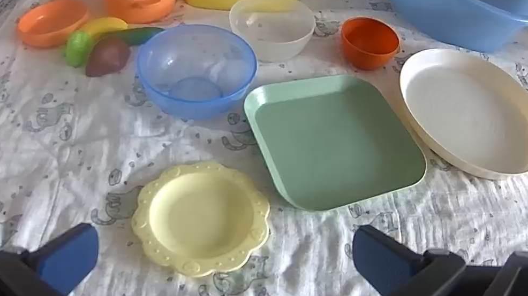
By true physical size, the smaller of the small yellow scalloped plate @ [201, 218] and the small dark-orange bowl @ [369, 41] is the small dark-orange bowl.
the depth move for the small yellow scalloped plate @ [201, 218] to reach the small dark-orange bowl @ [369, 41], relative to the camera, is farther
The side of the image the round white plate @ [474, 111] must move toward to reach the small dark-orange bowl @ [369, 41] is the left.
In the camera's frame, moving the green square plate @ [331, 138] to where the small dark-orange bowl @ [369, 41] is takes 7cm to the right, 11cm up and 8cm forward.
Compared with the small yellow scalloped plate @ [201, 218], the round white plate @ [474, 111] sits to the right in the photo.
